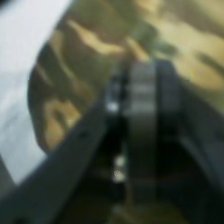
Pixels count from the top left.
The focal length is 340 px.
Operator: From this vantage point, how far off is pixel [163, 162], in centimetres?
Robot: Maybe 9.5 centimetres.
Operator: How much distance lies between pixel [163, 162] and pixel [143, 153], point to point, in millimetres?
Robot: approx 7 millimetres
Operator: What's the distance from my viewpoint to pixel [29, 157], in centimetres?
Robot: Maybe 31.7 centimetres.
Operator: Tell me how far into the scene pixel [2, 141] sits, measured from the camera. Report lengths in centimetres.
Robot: Depth: 35.4 centimetres.
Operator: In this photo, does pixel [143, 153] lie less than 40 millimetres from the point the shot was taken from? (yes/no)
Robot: No.
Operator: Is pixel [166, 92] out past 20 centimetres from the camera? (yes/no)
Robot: No.
